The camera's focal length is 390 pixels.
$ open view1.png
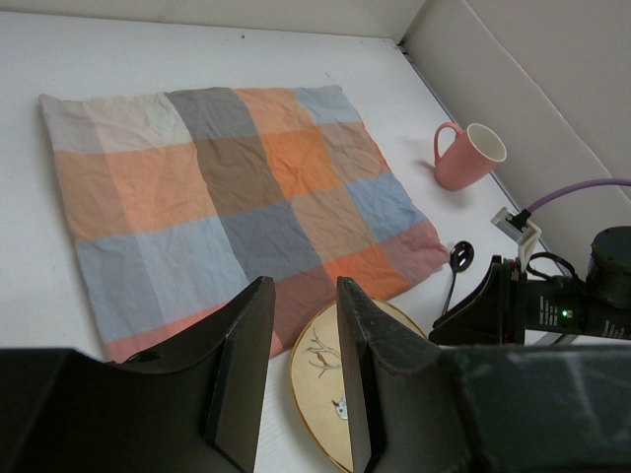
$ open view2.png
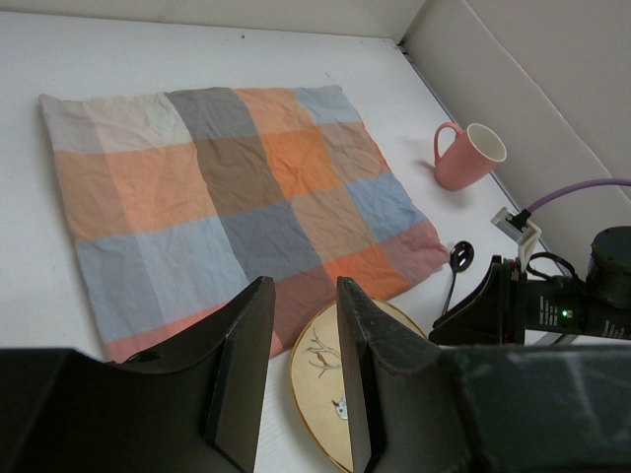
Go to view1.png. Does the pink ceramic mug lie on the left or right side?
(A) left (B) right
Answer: B
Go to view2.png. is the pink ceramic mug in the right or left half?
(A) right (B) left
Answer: A
